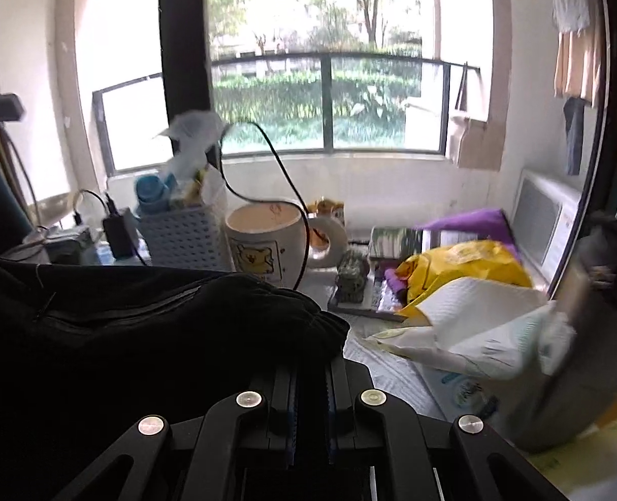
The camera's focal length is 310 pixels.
Can you see the cream mug?
Yes.
Give the pixel coordinates of a white perforated basket. It may not be in the frame, in which case answer 'skip'.
(185, 236)
